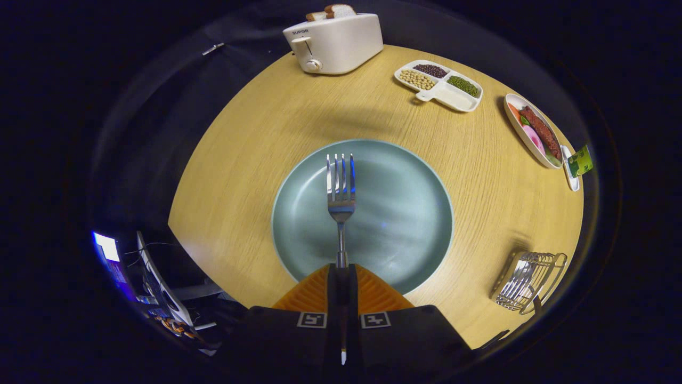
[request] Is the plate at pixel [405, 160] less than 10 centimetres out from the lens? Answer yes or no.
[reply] no
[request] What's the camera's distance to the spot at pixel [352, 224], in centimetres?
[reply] 19.6
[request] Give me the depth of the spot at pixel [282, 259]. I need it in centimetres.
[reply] 18.1
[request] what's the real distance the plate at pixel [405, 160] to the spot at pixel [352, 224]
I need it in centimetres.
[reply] 10.5
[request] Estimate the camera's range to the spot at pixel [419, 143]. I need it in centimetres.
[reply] 21.0
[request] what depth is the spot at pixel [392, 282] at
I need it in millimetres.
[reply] 171
